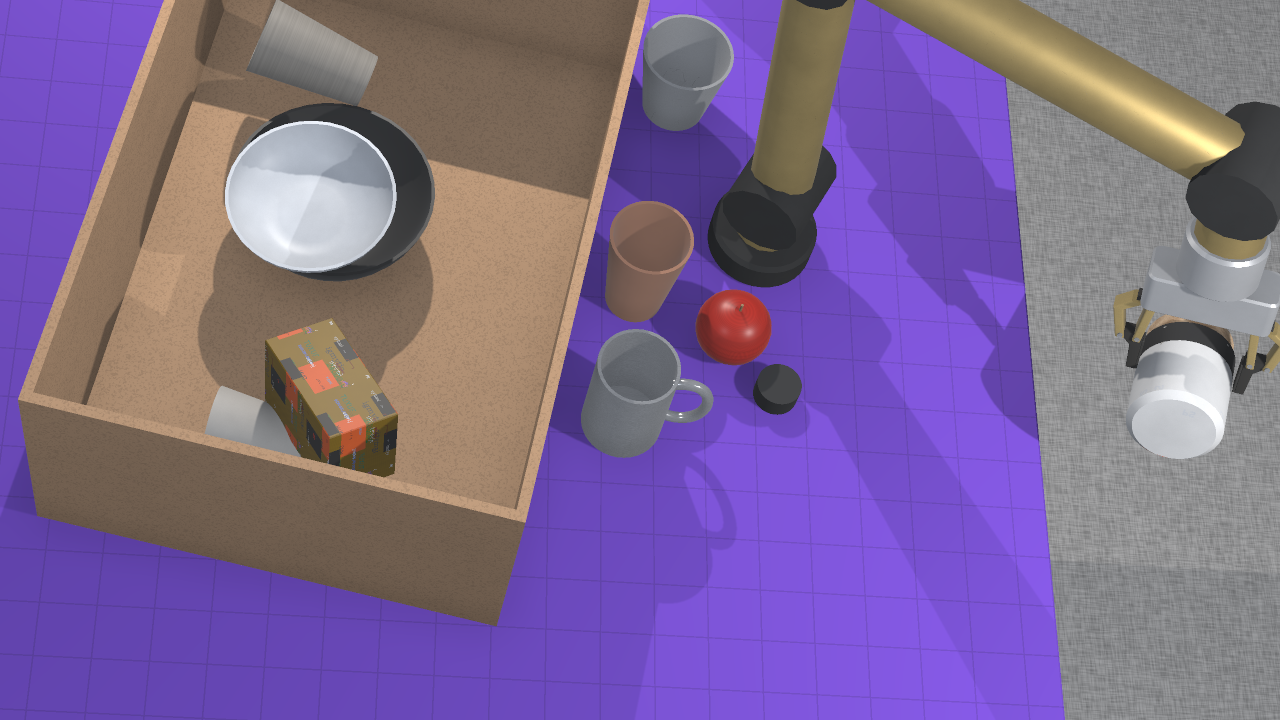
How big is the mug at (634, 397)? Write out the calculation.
True size ≈ 8.5 cm
Opposite edges: (598, 356), (660, 428)
Apparent size = √((660 − 598)² + (428 − 356)²) = 95 px
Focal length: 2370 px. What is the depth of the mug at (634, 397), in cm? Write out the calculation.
Distance from the camera = focal length × true size / apparent size = 2370 × 8.5 / 95 = 212.1 cm
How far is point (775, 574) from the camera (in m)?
2.091
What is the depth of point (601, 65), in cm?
230.8
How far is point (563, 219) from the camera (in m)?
2.224
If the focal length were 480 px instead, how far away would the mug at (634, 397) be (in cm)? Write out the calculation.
Distance from the camera = focal length × true size / apparent size = 480 × 8.5 / 95 = 42.9 cm
